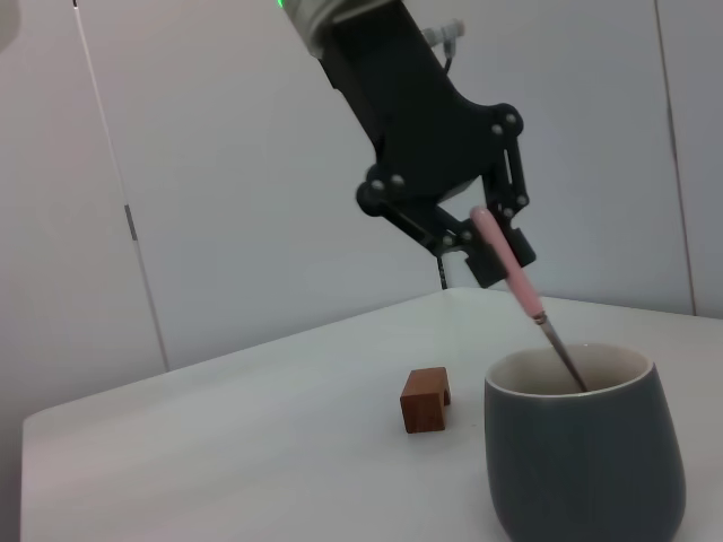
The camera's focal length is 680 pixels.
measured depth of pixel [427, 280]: 101.0 centimetres
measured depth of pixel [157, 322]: 87.9 centimetres
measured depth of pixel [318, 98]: 92.9 centimetres
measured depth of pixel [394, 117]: 34.5 centimetres
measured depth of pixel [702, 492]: 36.9 centimetres
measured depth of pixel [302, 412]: 61.1 centimetres
